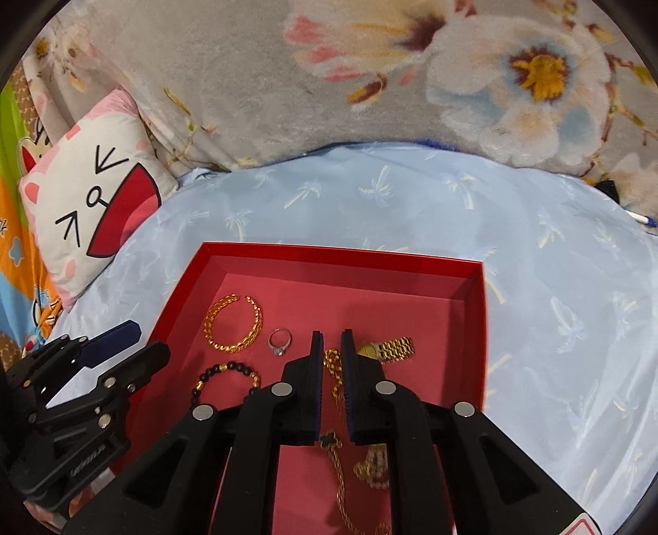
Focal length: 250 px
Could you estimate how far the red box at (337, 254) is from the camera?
18.2 centimetres
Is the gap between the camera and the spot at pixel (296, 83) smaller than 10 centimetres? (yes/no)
No
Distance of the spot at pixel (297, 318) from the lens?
20.8 centimetres
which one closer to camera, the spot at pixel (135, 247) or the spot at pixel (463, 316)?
The spot at pixel (463, 316)
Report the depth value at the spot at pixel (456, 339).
16.7 centimetres
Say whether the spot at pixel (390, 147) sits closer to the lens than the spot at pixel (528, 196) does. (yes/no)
No
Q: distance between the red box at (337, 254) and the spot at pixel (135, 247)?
37.3 centimetres
